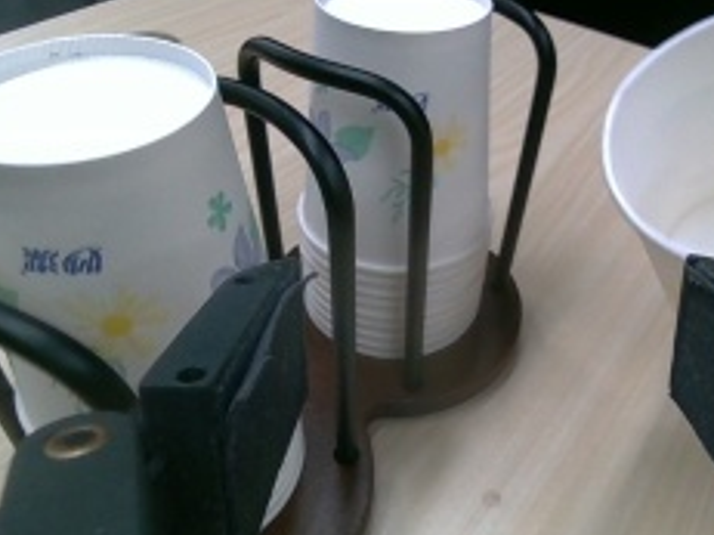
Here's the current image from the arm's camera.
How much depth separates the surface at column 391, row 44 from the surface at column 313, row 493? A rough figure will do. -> 36 millimetres
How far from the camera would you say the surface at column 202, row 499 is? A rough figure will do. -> 72 millimetres
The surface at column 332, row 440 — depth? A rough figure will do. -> 231 millimetres
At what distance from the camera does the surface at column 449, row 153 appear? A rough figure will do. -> 204 millimetres
